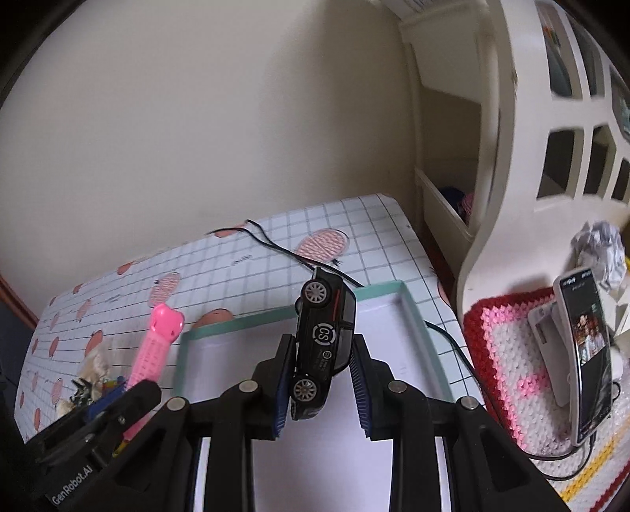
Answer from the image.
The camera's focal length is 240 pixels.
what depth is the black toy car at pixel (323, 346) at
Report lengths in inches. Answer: about 4 inches
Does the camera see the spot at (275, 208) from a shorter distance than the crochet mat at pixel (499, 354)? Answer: no
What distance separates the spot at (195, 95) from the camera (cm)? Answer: about 27 centimeters
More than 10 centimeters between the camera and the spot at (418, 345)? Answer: yes
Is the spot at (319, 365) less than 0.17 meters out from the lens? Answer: yes
